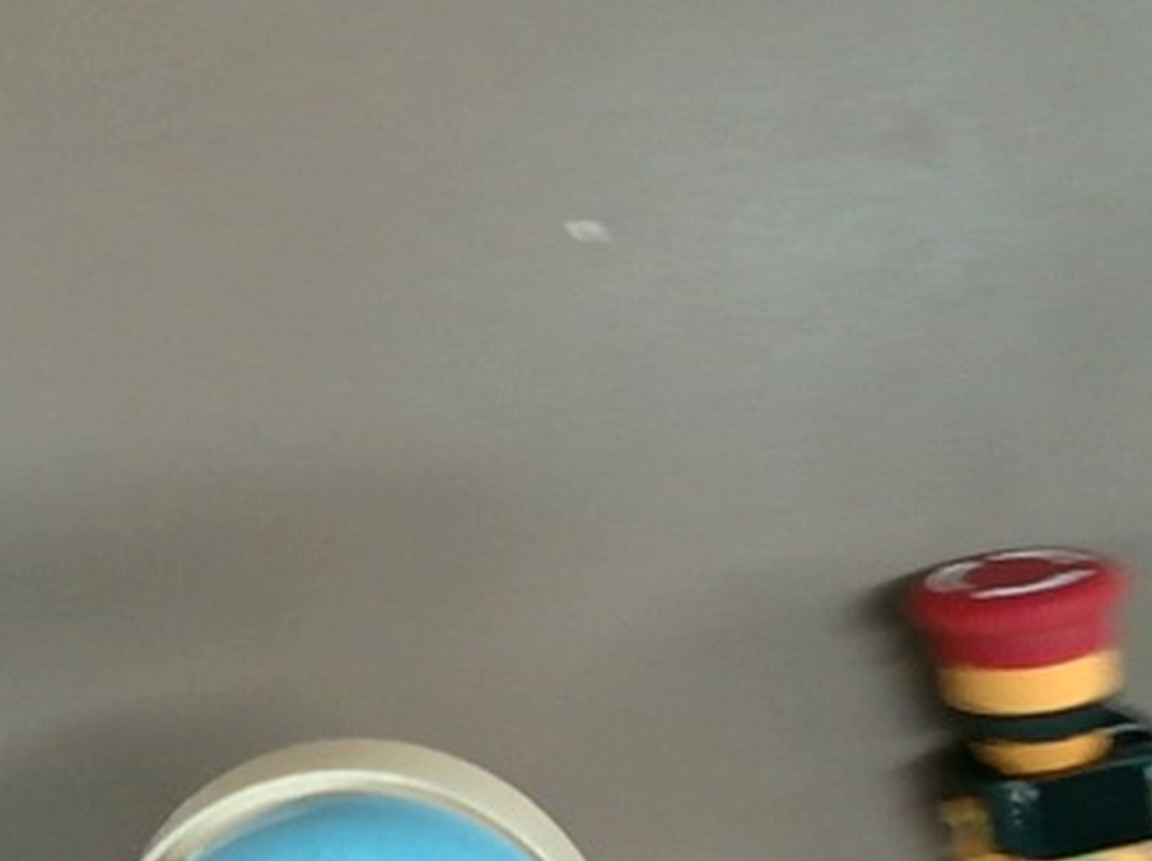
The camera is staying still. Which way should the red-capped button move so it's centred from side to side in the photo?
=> Left
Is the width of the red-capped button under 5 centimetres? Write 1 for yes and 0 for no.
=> 1
